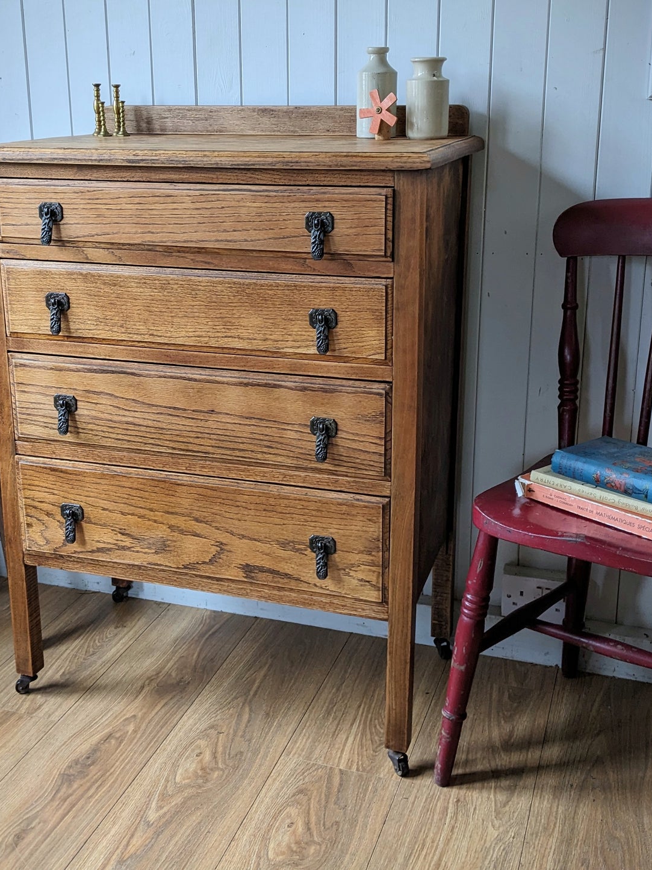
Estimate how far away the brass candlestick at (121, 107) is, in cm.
198.3
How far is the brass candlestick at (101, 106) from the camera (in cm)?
198.4
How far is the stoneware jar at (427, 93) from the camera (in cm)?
171.9
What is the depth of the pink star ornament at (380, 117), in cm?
172.5
